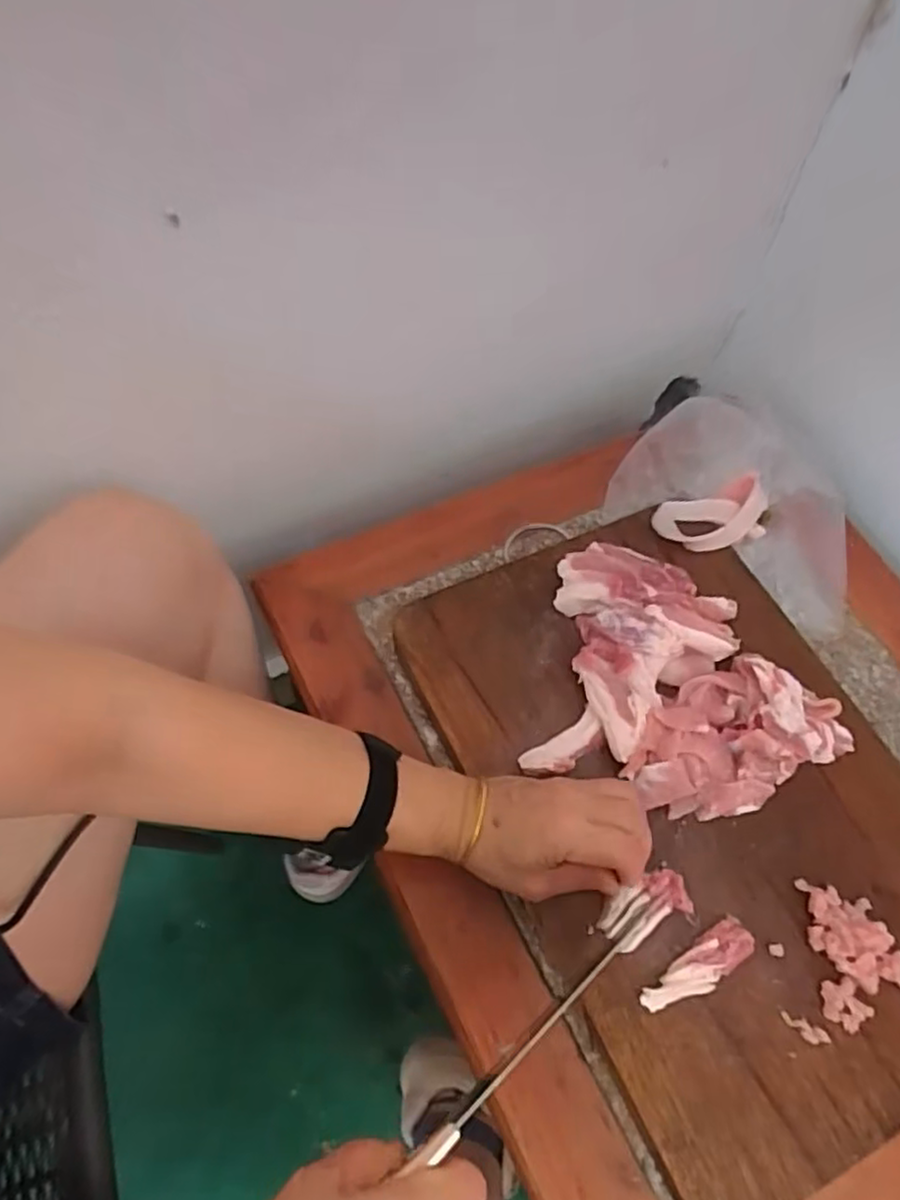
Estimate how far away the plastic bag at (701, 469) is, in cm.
65.0
